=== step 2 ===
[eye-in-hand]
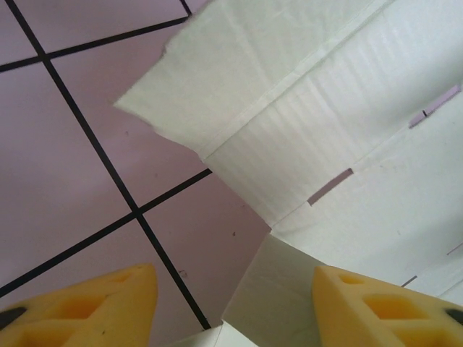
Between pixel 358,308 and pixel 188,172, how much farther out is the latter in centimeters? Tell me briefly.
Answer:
It's 11.5 centimeters deeper.
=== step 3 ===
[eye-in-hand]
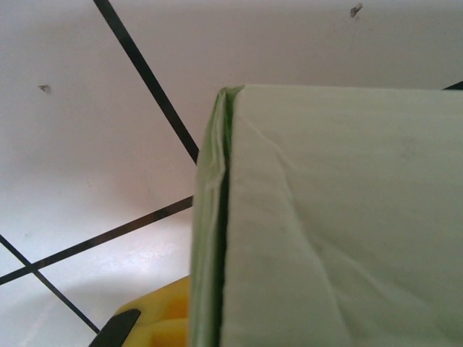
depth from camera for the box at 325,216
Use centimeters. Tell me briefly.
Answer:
Close to 7.4 centimeters.
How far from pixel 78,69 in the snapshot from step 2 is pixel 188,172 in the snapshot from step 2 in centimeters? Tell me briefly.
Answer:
Somewhere around 8.7 centimeters.
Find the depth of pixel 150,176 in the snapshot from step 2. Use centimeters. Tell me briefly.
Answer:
Somewhere near 16.9 centimeters.
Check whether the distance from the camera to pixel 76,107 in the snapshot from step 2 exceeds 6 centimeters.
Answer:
Yes.
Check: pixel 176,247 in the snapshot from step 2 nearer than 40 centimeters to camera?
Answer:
Yes.
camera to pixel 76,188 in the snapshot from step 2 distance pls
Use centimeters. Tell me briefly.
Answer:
15.2 centimeters from the camera.
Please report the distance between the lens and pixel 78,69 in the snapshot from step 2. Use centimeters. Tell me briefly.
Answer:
The camera is 16.3 centimeters from pixel 78,69 in the snapshot from step 2.
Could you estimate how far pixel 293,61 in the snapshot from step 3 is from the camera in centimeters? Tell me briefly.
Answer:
Close to 7.9 centimeters.
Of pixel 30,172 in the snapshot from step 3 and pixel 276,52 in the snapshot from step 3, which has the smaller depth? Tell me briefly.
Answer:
Pixel 276,52 in the snapshot from step 3, I think.
